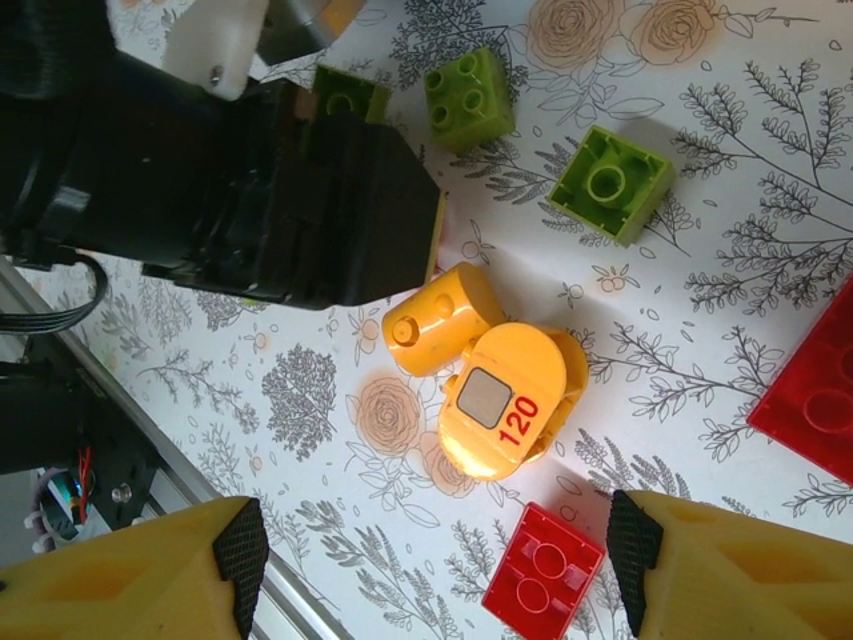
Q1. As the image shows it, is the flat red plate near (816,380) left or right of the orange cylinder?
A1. Right

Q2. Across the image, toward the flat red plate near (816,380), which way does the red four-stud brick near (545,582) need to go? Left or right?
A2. Right

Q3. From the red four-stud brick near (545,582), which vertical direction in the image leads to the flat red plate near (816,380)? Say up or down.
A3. Up

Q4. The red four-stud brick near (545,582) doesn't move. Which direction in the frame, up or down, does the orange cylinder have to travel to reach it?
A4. Down

